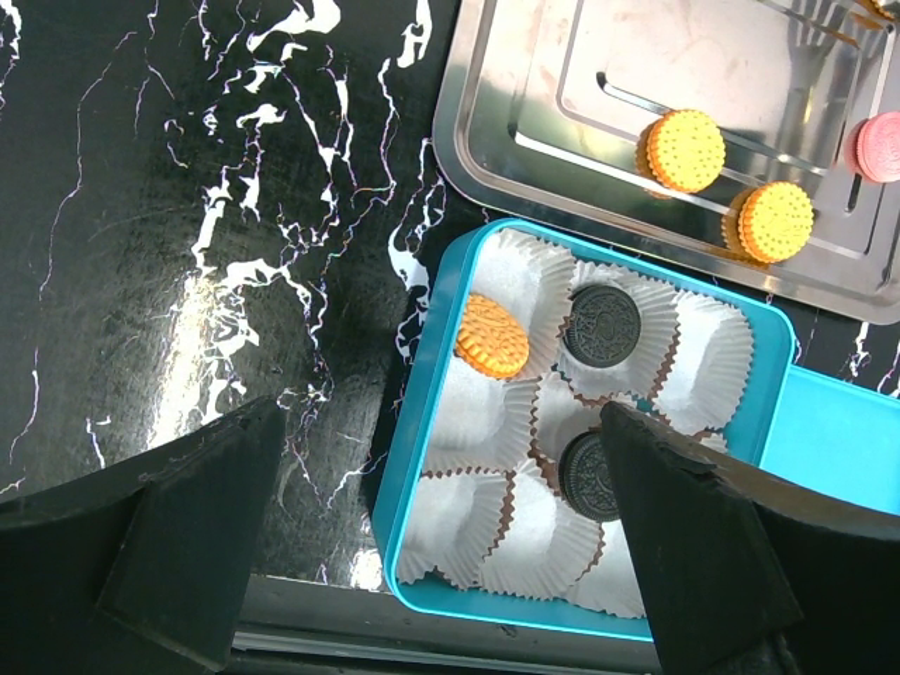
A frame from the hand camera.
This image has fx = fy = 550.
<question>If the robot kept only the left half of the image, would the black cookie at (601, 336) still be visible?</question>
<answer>no</answer>
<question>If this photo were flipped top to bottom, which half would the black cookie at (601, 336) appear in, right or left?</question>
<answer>right</answer>
